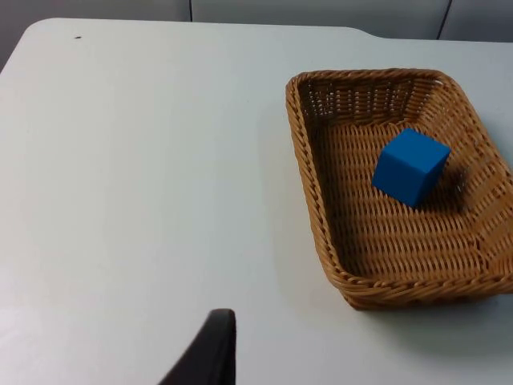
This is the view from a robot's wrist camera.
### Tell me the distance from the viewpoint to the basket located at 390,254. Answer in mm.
About 477 mm

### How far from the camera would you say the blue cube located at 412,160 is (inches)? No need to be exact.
About 19 in

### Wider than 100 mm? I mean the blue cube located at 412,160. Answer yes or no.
No

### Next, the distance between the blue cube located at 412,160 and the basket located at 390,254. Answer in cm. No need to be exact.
About 9 cm

